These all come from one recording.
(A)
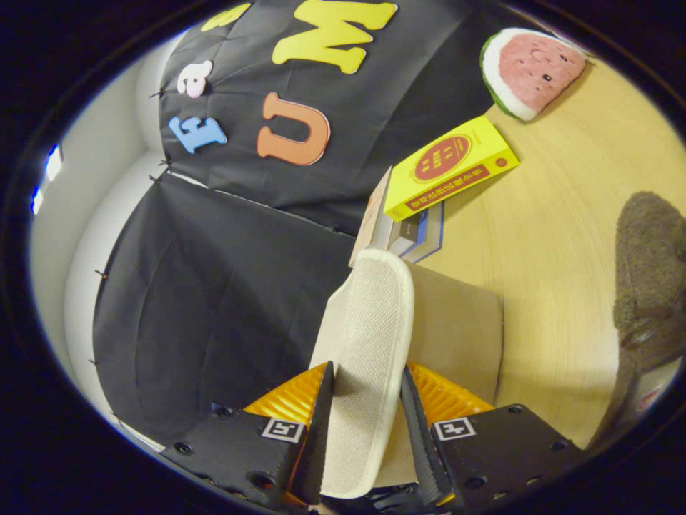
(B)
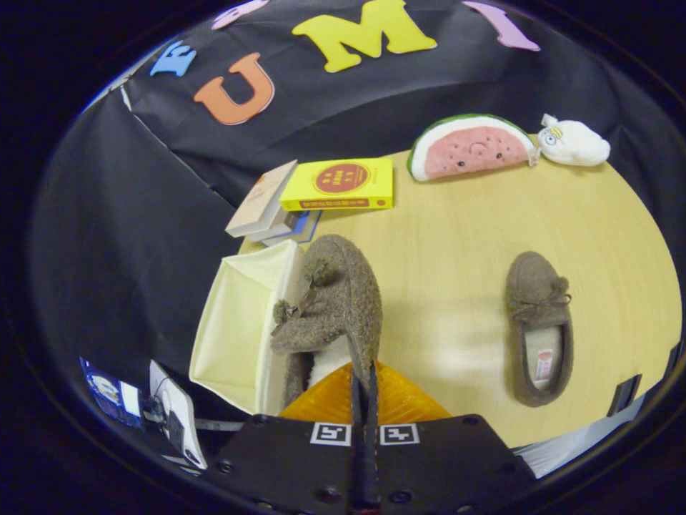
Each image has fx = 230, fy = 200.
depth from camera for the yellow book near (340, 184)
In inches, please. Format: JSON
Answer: {"estimate_in": 20.3}
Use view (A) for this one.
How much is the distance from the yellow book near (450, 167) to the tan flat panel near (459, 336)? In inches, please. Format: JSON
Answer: {"estimate_in": 12.0}
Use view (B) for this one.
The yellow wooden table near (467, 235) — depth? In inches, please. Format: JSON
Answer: {"estimate_in": 14.2}
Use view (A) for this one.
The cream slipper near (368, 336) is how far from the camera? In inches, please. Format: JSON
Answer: {"estimate_in": 5.1}
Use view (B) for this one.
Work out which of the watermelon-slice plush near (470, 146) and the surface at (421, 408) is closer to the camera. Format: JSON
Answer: {"estimate": "surface at (421, 408)"}
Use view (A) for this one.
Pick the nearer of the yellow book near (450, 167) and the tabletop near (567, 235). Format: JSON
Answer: {"estimate": "tabletop"}
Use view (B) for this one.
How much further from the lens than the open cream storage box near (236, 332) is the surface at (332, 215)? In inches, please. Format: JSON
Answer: {"estimate_in": 7.2}
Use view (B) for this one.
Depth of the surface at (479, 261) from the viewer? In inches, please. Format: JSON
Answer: {"estimate_in": 12.7}
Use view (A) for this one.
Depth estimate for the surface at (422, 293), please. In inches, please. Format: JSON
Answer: {"estimate_in": 6.0}
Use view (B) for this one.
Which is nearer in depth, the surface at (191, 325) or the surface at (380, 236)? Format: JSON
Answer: {"estimate": "surface at (380, 236)"}
